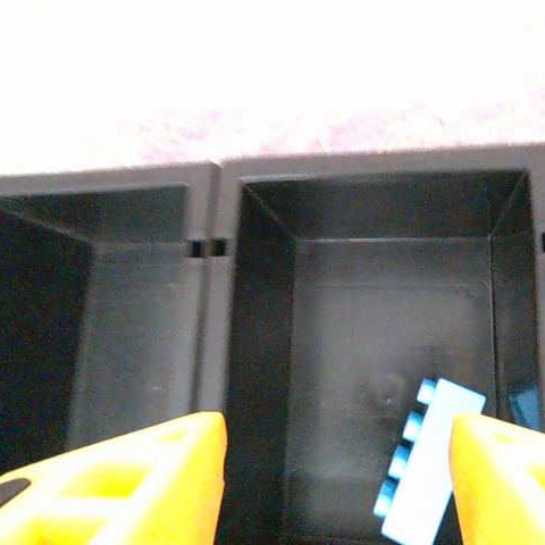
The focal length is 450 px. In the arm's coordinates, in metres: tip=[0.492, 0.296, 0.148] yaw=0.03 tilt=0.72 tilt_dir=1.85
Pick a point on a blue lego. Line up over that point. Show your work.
Blue lego: pixel (414, 496)
Spot straight below the gripper: (393, 403)
Offset right in the image ≈ 0.010 m
Offset up in the image ≈ -0.033 m
Image right, in the arm's axes = (cos(yaw), sin(yaw)) = (cos(0.03), sin(0.03)) = (1.000, 0.030)
Image up, in the arm's axes = (-sin(yaw), cos(yaw)) = (-0.030, 1.000)
Move = offset right × image right + offset up × image up = 0.010 × (1.000, 0.030) + (-0.033) × (-0.030, 1.000) = (0.011, -0.033) m
New position = tip + move = (0.492, 0.296) + (0.011, -0.033) = (0.503, 0.263) m
Length of the move = √(0.011² + (-0.033)²) = 0.035 m
Already lined up (within 0.02 m)? 0.035 ≥ 0.02, so no
